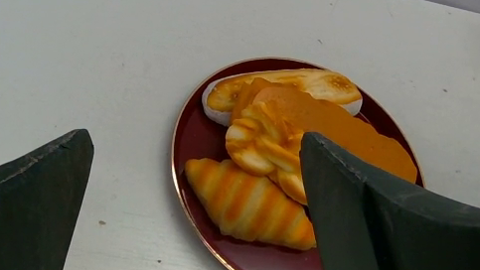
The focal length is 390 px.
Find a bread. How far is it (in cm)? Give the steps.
Location: (249, 208)
Endpoints: (234, 237), (263, 177)
Span in pixels = √((263 − 234)² + (237 − 177)²) = 67 px
Physical span ≈ 6.5 cm
Distance from the camera = focal length × physical span / span in pixels = 390 × 6.5 / 67 = 37.8 cm
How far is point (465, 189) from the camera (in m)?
0.496
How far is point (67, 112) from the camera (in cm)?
44.9
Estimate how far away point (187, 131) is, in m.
0.459
